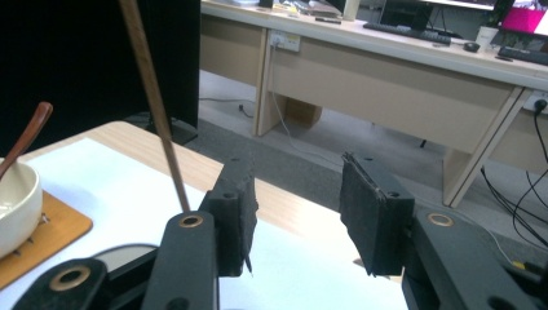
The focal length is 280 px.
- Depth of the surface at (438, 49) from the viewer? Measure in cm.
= 123.1
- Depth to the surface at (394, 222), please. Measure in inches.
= 2.8
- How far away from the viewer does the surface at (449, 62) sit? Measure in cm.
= 120.0
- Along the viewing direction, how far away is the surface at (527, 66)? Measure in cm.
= 115.1
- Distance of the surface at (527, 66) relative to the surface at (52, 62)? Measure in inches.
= 75.7
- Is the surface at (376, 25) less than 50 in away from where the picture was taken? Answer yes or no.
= No
